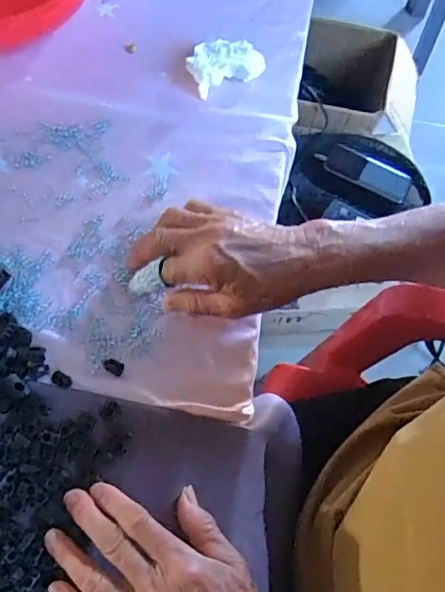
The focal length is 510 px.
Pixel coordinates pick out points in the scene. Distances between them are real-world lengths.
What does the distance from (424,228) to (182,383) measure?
0.20 metres

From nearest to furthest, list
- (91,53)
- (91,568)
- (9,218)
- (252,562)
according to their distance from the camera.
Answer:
(91,568), (252,562), (9,218), (91,53)

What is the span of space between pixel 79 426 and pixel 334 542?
0.625 feet

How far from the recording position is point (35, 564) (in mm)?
315

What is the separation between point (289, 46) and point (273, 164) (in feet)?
0.48

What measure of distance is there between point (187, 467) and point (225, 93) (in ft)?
1.15

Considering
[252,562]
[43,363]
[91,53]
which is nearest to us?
[252,562]

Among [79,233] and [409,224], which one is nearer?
[409,224]

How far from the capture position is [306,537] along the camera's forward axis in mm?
392

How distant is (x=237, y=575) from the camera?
30.9cm

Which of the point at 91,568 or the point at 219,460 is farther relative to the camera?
the point at 219,460

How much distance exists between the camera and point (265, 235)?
0.36m

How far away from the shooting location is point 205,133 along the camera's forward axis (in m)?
0.48

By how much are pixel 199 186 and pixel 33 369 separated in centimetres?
21.6

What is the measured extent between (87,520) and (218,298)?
0.17m

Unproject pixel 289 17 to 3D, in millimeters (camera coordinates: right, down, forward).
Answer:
(67, -292, 556)

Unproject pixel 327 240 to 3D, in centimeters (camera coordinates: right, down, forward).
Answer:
(7.0, -3.8, 36.5)

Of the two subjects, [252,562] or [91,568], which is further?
[252,562]

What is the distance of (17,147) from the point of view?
45.9 cm

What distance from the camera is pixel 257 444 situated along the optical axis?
0.38 m

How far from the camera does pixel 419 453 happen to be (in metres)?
0.30

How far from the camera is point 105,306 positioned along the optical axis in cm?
40.1

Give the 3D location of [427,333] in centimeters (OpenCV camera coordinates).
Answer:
(17.7, 3.4, 47.7)
